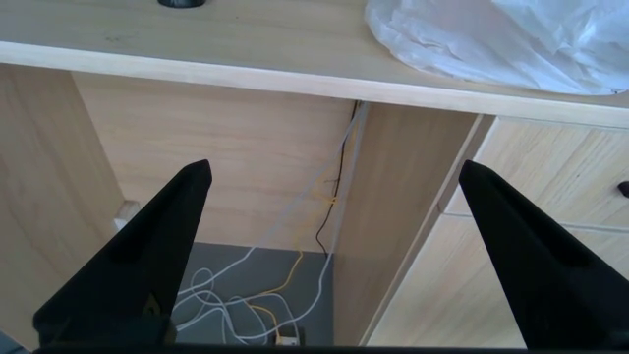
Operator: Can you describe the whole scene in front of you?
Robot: I'm looking at a light wooden desk or counter with an open space beneath it, where white, yellow and black cables hang down and lie tangled on a grey surface. A crumpled, whitish plastic bag or sheet sits on top at the right, and there are wooden drawer or cabinet fronts below it. The two dark fingers of my gripper are visible at the left and right.
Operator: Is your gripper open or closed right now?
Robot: It's open.
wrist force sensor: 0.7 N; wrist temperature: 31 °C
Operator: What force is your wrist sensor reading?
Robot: My wrist force sensor reads 0.7 N.
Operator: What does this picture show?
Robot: It shows a light wooden desk or counter with tangled cables in the open space underneath, seen between two black gripper fingers.
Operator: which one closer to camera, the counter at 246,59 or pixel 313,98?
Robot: the counter at 246,59
